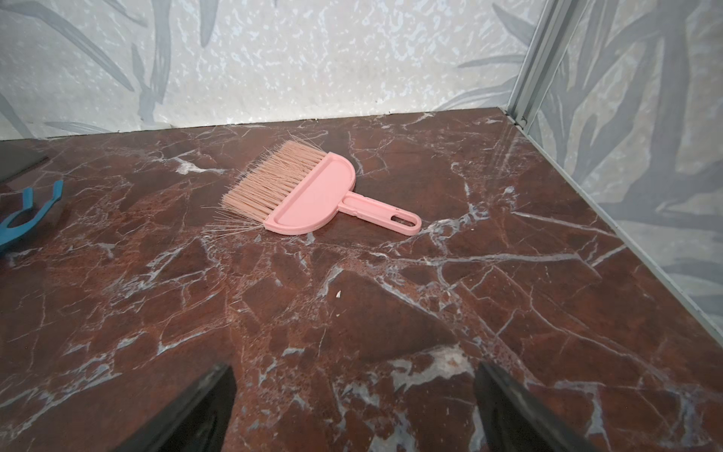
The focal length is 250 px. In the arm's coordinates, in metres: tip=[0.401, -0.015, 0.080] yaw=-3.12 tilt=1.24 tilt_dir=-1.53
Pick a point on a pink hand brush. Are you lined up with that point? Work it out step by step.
Pink hand brush: pixel (295, 189)
Going straight down, the gripper lands at: (360, 415)
Error right in the picture: about -0.067 m
Error up in the picture: about 0.183 m
Picture right, in the arm's axes = (cos(yaw), sin(yaw)) = (cos(-3.12), sin(-3.12)) = (-1.000, -0.022)
Picture up, in the arm's axes = (-sin(yaw), cos(yaw)) = (0.022, -1.000)
Move = error right * picture right + error up * picture up = -0.067 * (-1.000, -0.022) + 0.183 * (0.022, -1.000) = (0.071, -0.182) m
Target = tip + move = (0.401, -0.015) + (0.071, -0.182) = (0.472, -0.197) m
Distance to move = sqrt(0.071^2 + (-0.182)^2) = 0.195 m
Lined up (within 0.02 m)? 0.195 >= 0.02, so no
